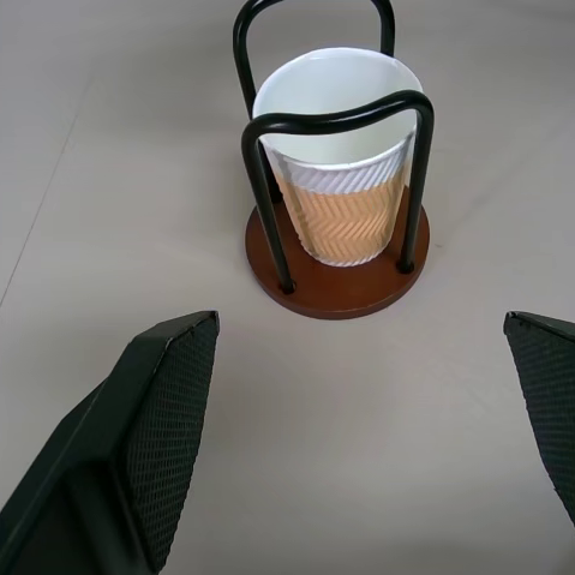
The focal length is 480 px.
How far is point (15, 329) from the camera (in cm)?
27.6
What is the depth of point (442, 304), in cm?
25.7
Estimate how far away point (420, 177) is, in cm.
20.4
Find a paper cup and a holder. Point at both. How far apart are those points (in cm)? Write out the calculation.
Paper cup: at (340, 180), depth: about 18.8 cm
Holder: at (322, 291), depth: about 25.5 cm
Difference in the image plane: about 4.4 cm
Depth difference = 25.5 - 18.8 = 6.7 cm
Straight-line distance = sqrt(difference in the image plane^2 + depth difference^2) = sqrt(4.4^2 + 6.7^2) = 8.0 cm
